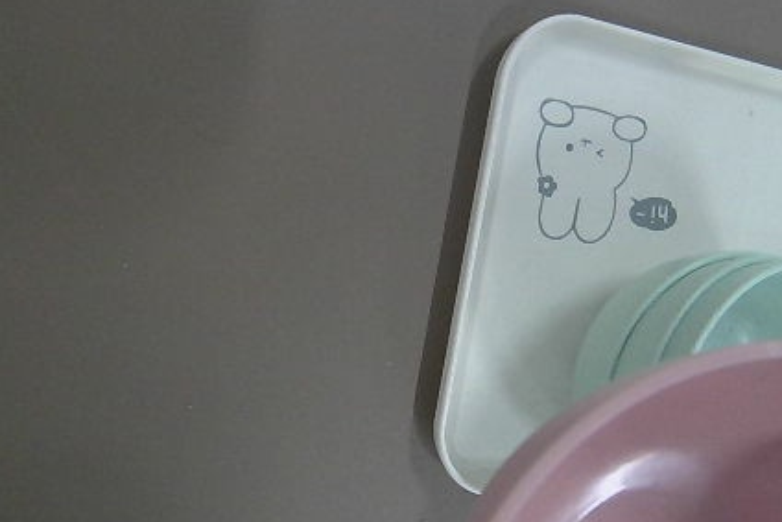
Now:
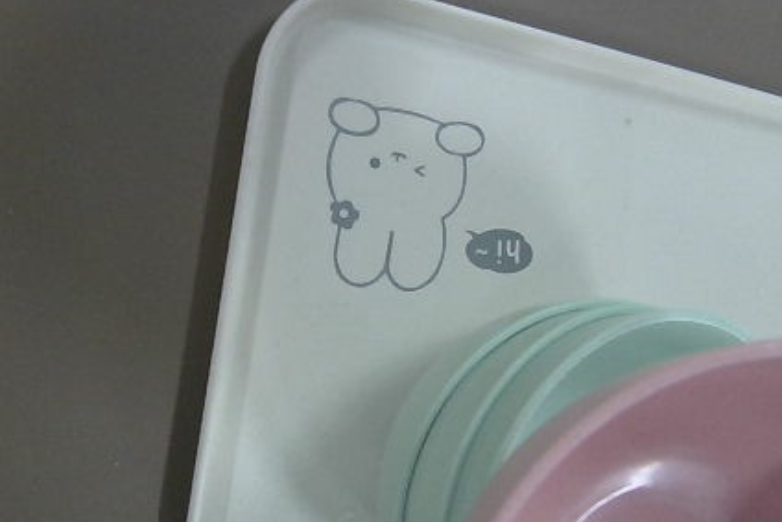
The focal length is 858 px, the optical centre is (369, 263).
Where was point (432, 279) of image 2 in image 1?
[605, 234]
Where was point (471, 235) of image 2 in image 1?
[633, 201]
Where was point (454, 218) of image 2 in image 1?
[622, 188]
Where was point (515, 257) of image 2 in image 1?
[664, 218]
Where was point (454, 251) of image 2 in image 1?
[621, 213]
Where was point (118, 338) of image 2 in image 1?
[394, 274]
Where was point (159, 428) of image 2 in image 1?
[418, 340]
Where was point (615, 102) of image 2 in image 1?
[742, 99]
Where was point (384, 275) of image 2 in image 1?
[572, 231]
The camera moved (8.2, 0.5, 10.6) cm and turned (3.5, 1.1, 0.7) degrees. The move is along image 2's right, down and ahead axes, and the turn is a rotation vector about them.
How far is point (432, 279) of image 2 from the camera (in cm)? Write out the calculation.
Match in image 1: (605, 234)
Lens distortion: small
Corrected for the turn = (605, 234) rotated by (-3.5, -1.1, -0.7) degrees = (587, 284)
Shift in x = 587 − 432 = 155 px
Pixels from centre = 587 − 369 = 218 px
Depth = (focal length × move right − pixels from centre × move ahead) / shift = (858 × 8.2 − 218 × 10.6) / 155 = (7035.6 − 2310.8) / 155 = 4724.8 / 155 = 30.5 cm
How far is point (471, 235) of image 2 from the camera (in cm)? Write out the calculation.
Match in image 1: (633, 201)
Lens distortion: small
Corrected for the turn = (633, 201) rotated by (-3.5, -1.1, -0.7) degrees = (614, 251)
Shift in x = 614 − 471 = 143 px
Pixels from centre = 614 − 369 = 245 px
Depth = (focal length × move right − pixels from centre × move ahead) / shift = (858 × 8.2 − 245 × 10.6) / 143 = (7035.6 − 2597) / 143 = 4438.6 / 143 = 31.0 cm
